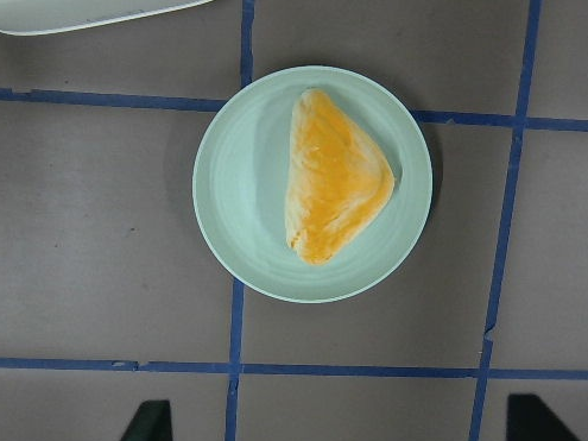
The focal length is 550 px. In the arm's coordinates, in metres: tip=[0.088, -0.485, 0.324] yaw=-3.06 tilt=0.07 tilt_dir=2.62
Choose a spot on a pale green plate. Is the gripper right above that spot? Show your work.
Pale green plate: pixel (232, 186)
Going straight down, the gripper lands at: (288, 225)
Error right in the picture ~ -0.046 m
Error up in the picture ~ 0.032 m
Picture right, in the arm's axes = (cos(yaw), sin(yaw)) = (cos(-3.06), sin(-3.06)) = (-0.997, -0.082)
Picture up, in the arm's axes = (-sin(yaw), cos(yaw)) = (0.082, -0.997)
Move = error right * picture right + error up * picture up = -0.046 * (-0.997, -0.082) + 0.032 * (0.082, -0.997) = (0.048, -0.028) m
New position = tip + move = (0.088, -0.485) + (0.048, -0.028) = (0.136, -0.513) m
Length of the move = sqrt(0.048**2 + (-0.028)**2) = 0.056 m
Lined up (within 0.02 m)? 0.056 >= 0.02, so no
